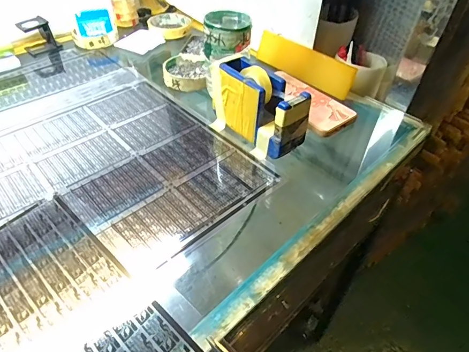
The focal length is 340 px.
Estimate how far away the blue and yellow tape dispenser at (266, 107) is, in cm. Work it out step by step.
Endpoints: (261, 66), (261, 158)
Physical size: about 11.6 cm
Size in pixels = 158 - 66 = 92 px
Distance = focal length * physical size / size in pixels = 340 * 11.6 / 92 = 42.9 cm
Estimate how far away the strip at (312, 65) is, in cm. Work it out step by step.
Endpoints: (259, 44), (352, 85)
Physical size: about 16.8 cm
Size in pixels = sqrt((352 - 259)^2 + (85 - 44)^2) = 102 px
Distance = focal length * physical size / size in pixels = 340 * 16.8 / 102 = 56.0 cm
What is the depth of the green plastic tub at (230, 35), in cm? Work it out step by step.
Endpoints: (218, 10), (218, 59)
Physical size: about 6.8 cm
Size in pixels = 59 - 10 = 49 px
Distance = focal length * physical size / size in pixels = 340 * 6.8 / 49 = 47.2 cm
